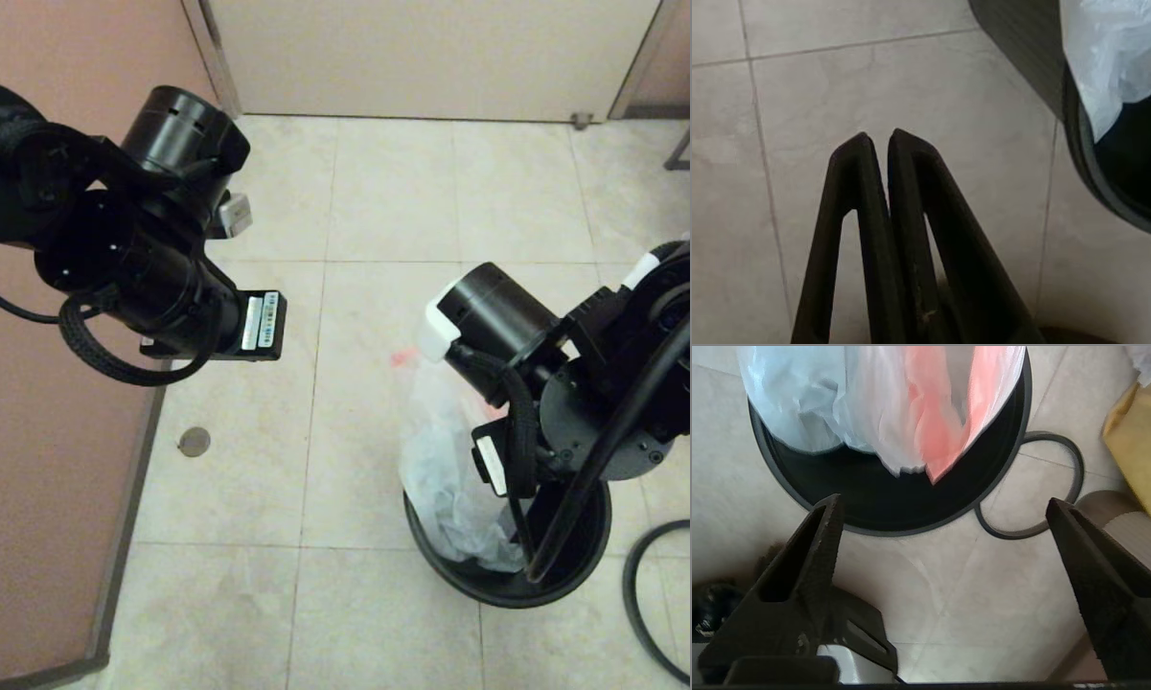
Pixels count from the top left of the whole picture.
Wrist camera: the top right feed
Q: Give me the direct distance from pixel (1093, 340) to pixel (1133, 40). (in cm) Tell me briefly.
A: It's about 54.0cm.
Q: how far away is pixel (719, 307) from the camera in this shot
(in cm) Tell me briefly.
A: Close to 71.6cm.
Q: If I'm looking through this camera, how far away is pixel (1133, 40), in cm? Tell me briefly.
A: It's about 35.5cm away.
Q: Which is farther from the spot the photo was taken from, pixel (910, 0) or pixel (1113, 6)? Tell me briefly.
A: I think pixel (910, 0).
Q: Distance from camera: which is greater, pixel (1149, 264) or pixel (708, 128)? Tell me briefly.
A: Pixel (1149, 264) sits farther back.
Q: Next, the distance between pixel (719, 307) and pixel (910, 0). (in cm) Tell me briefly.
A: 40.1cm
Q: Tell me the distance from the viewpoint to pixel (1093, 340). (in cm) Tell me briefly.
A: Looks like 81.2cm.
